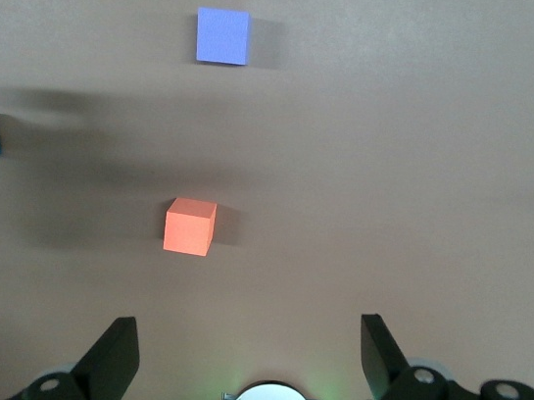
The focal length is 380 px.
Prompt: In OpenGL-style texture coordinates with v = 0 at the bottom of the image, which has the greater v, the blue block @ <223, 29> or the orange block @ <190, 217>?
[1] the orange block [2] the blue block
Response: 2

Prompt: Counting pixel rows from the top of the image, which of the blue block @ <223, 29> or the orange block @ <190, 217> has the lower row index?
[1] the blue block [2] the orange block
Response: 1

